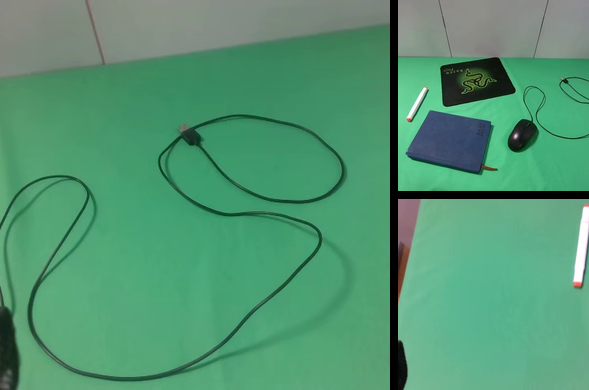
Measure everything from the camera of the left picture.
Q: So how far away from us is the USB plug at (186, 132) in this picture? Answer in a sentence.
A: The distance between the lens and the USB plug at (186, 132) is 52.0 centimetres.
